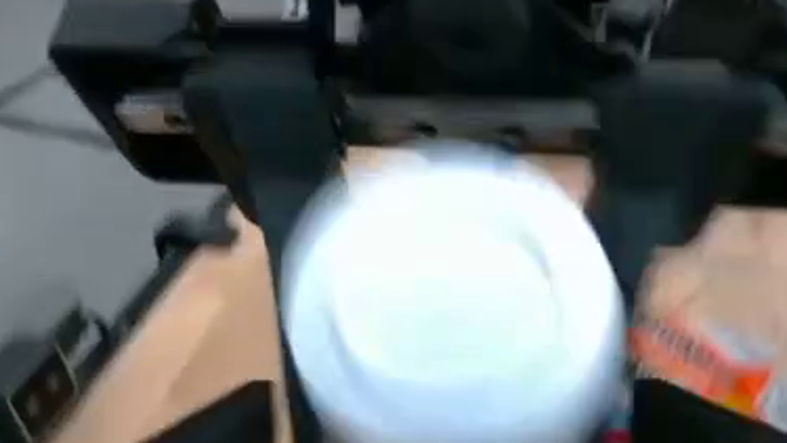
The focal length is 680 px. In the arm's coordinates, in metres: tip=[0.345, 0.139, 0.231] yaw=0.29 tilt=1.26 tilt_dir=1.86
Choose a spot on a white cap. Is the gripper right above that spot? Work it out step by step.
White cap: at (454, 307)
Where the gripper would land: (451, 404)
Offset right in the picture: about -0.002 m
Offset up in the picture: about -0.003 m
Picture right, in the arm's axes = (cos(yaw), sin(yaw)) = (cos(0.29), sin(0.29)) = (0.958, 0.286)
Picture up, in the arm's axes = (-sin(yaw), cos(yaw)) = (-0.286, 0.958)
Move = offset right * picture right + offset up * picture up = -0.002 * (0.958, 0.286) + (-0.003) * (-0.286, 0.958) = (-0.001, -0.003) m
Target = tip + move = (0.345, 0.139) + (-0.001, -0.003) = (0.344, 0.136) m
Length of the move = sqrt((-0.001)^2 + (-0.003)^2) = 0.003 m
Lined up (within 0.02 m)? 0.003 < 0.02, so yes
